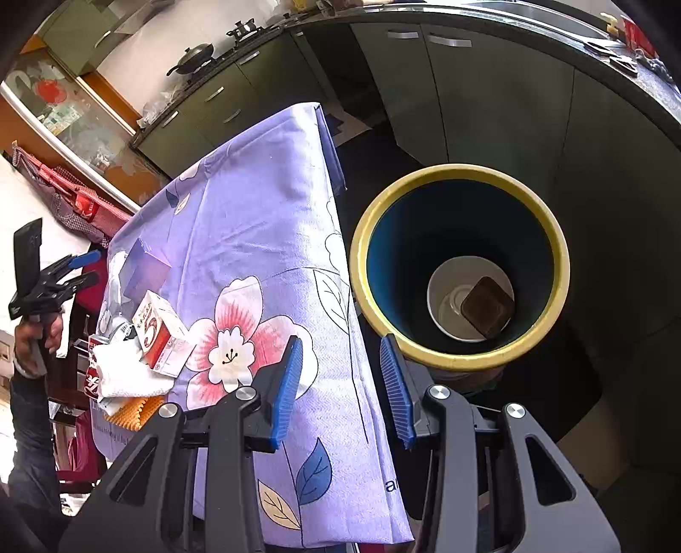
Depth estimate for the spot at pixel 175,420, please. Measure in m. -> 0.060 m.
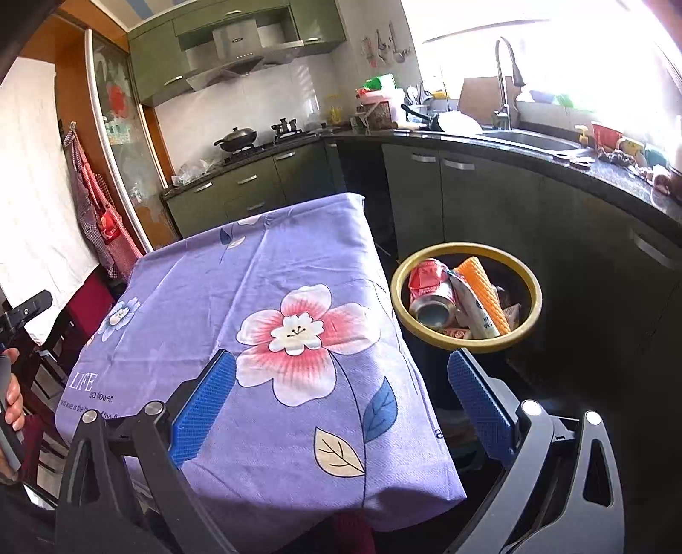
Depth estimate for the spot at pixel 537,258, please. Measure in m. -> 0.537 m.
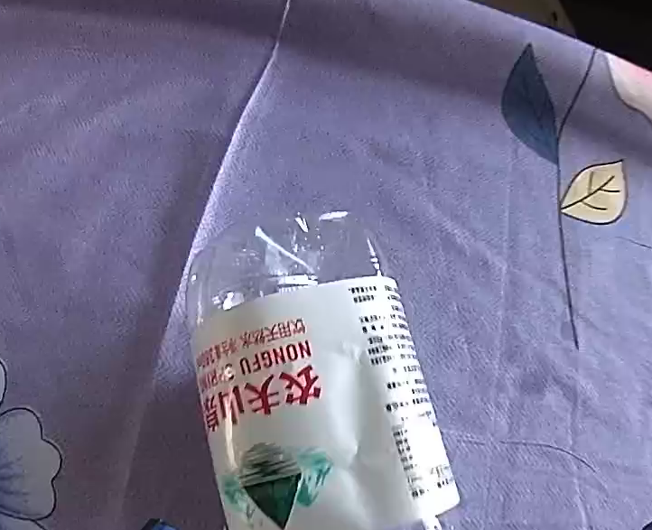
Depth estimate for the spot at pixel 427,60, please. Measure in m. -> 0.247 m.
